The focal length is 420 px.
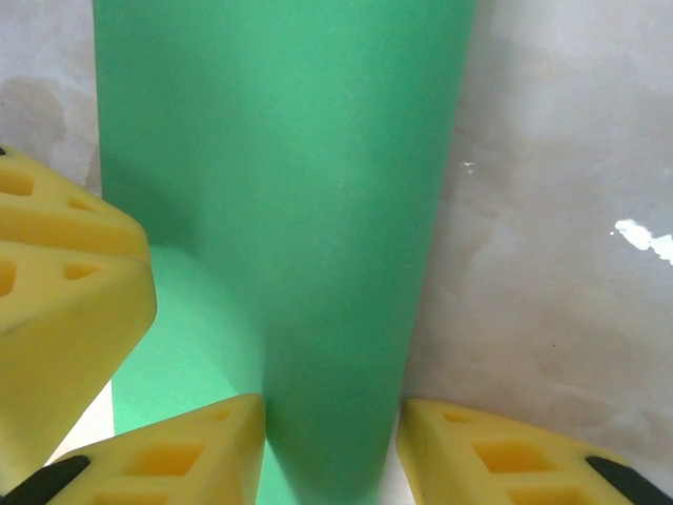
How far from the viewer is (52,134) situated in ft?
0.359

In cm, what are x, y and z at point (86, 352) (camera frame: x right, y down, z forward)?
(-4.3, 1.7, 7.1)

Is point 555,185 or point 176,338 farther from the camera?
point 176,338

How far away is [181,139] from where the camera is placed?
0.089m

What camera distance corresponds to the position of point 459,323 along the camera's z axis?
8.0 cm

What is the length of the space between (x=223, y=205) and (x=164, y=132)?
21 mm

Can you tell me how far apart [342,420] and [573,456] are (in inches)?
1.69

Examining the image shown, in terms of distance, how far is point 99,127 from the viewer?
0.328 ft

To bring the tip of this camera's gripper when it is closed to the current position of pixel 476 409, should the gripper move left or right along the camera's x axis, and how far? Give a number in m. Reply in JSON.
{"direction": "right", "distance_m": 0.028}

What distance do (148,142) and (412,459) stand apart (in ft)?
0.300

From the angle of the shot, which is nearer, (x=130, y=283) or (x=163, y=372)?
(x=130, y=283)

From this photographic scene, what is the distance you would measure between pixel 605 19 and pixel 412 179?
0.117 ft

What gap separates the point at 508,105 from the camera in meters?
0.068

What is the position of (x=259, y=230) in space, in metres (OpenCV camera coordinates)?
(-0.016, -0.005, 0.086)

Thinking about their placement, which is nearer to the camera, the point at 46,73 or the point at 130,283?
the point at 130,283

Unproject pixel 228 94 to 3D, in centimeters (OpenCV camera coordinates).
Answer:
(-2.1, -3.2, 8.1)

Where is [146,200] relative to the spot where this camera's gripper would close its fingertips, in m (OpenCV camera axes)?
(-0.046, -0.049, 0.005)

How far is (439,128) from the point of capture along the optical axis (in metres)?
0.069

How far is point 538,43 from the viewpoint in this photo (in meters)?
0.064

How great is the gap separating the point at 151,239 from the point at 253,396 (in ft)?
0.150

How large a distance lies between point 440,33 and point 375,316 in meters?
0.049

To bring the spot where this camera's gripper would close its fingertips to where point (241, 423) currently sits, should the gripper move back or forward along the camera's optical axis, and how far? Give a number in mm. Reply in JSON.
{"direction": "back", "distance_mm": 18}

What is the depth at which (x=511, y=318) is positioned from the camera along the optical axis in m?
0.076

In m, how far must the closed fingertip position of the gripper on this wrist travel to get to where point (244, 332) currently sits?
0.028

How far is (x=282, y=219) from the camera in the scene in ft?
0.271
